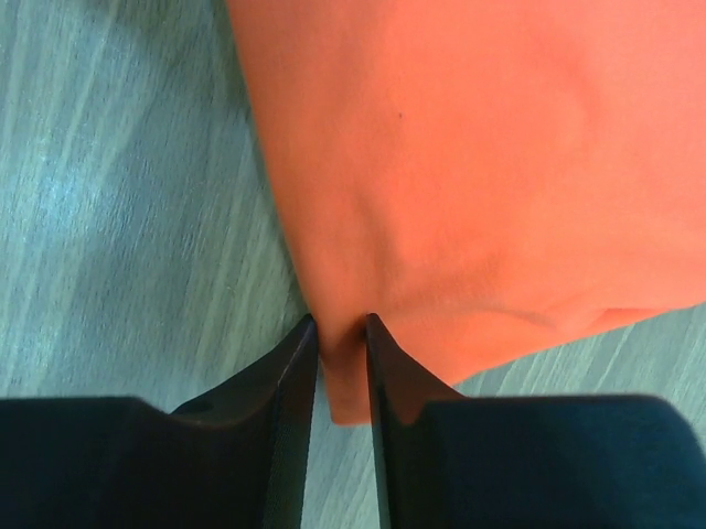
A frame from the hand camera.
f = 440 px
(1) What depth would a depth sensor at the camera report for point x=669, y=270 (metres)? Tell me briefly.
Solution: The camera is 0.169 m from point x=669, y=270.
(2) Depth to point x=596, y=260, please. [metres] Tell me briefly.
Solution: 0.159 m, roughly.
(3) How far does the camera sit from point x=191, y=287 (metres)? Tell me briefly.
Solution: Point x=191, y=287 sits about 0.141 m away.
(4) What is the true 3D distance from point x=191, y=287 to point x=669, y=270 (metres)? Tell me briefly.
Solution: Roughly 0.179 m in a straight line.
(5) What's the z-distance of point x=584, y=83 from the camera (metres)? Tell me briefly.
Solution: 0.144 m, roughly.
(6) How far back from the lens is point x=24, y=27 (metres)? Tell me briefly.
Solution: Approximately 0.115 m.
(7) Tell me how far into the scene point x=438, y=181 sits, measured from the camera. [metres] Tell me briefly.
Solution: Its depth is about 0.140 m.
